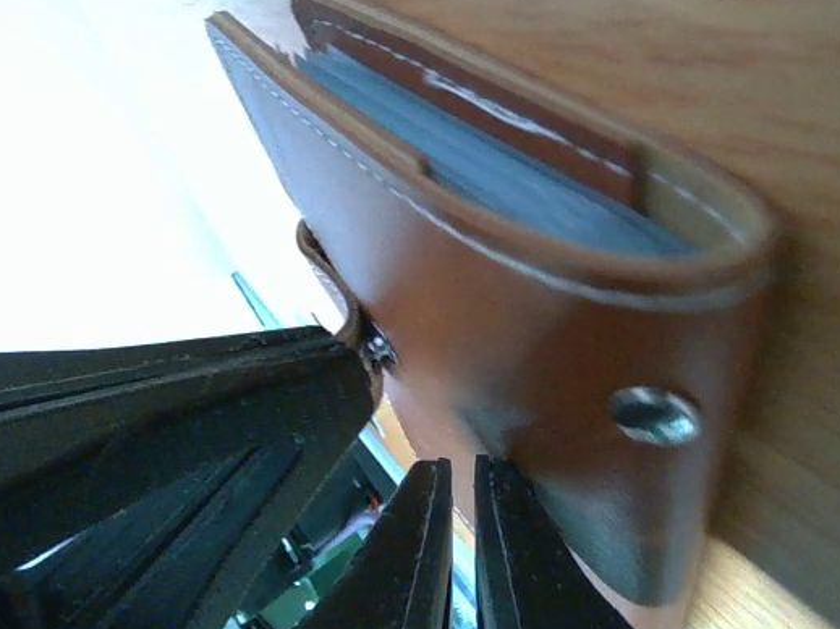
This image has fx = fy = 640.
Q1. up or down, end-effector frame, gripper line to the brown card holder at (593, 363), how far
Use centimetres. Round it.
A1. In the gripper's frame, the brown card holder sits relative to its pointing line, up or down, at 4 cm up.

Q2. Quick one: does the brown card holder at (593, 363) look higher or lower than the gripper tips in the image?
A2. In the image, the brown card holder at (593, 363) appears higher than the gripper tips.

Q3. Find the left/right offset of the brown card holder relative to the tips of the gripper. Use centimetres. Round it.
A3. The arm's lateral step to align the jaws with the brown card holder is 1 cm to the right.

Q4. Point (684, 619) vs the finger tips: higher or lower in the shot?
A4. Point (684, 619) is lower in the shot.

